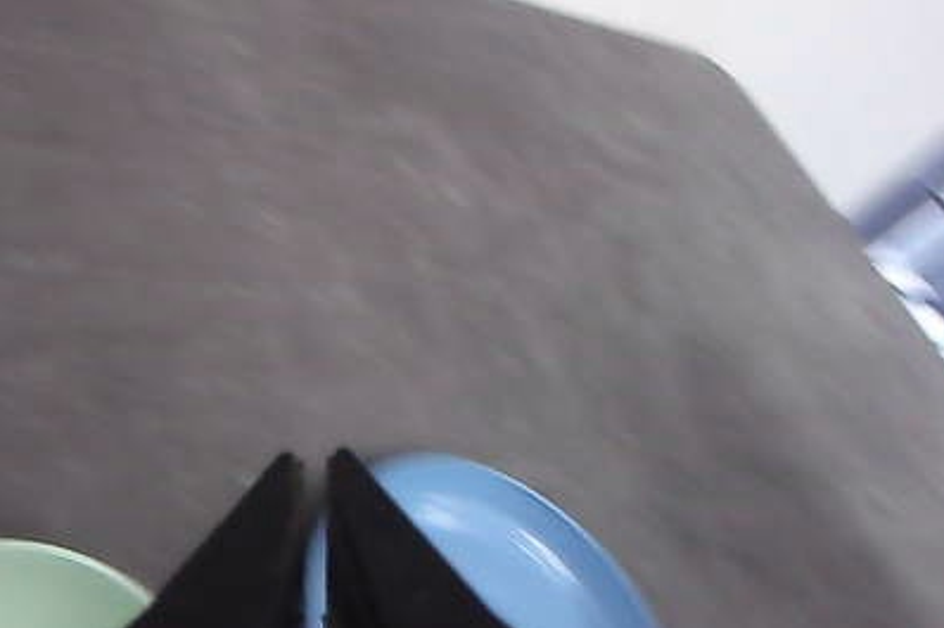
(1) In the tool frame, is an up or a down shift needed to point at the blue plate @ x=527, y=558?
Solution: down
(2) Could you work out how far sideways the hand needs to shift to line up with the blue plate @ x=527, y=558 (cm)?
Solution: right by 10.2
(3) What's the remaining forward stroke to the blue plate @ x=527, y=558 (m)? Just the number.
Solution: 0.333
